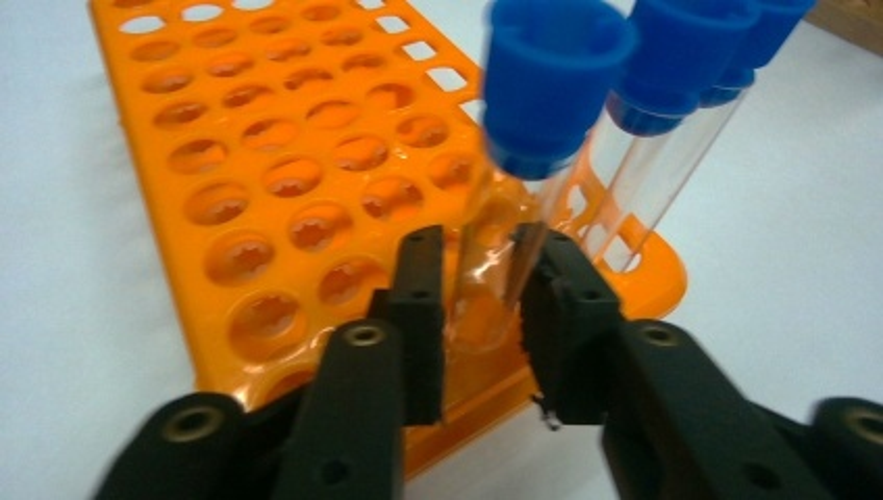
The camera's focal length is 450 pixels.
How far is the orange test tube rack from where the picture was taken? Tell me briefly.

Estimated at 14.3 cm.

